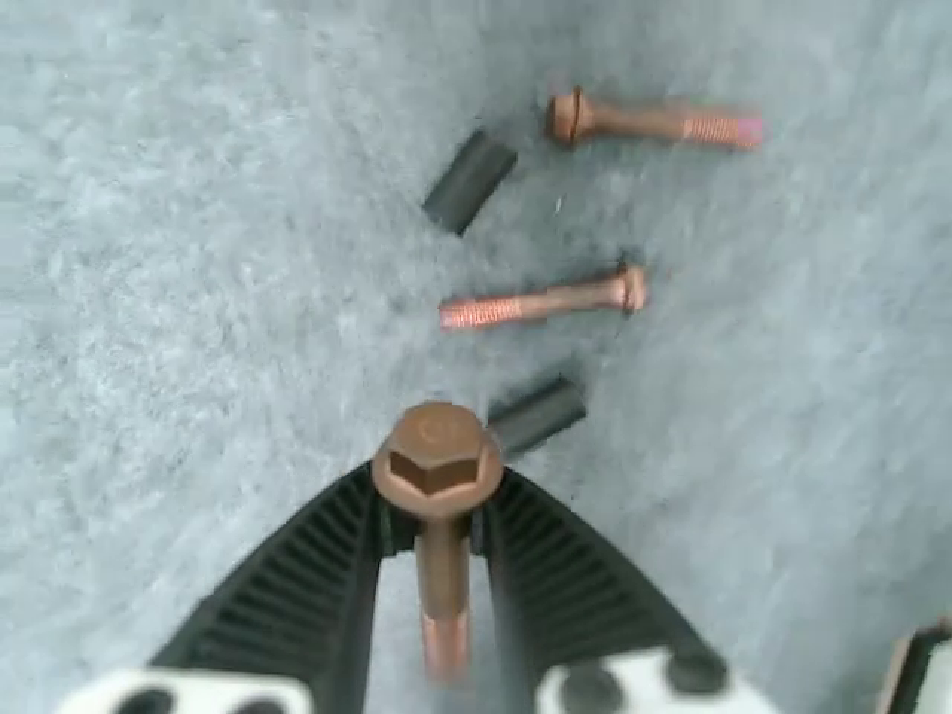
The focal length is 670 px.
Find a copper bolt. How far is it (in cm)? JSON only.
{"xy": [622, 290], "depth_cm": 23.3}
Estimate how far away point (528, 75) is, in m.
0.235
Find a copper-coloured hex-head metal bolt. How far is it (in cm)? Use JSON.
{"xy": [576, 118], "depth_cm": 22.2}
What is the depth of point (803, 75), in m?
0.236
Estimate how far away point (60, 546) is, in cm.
25.7
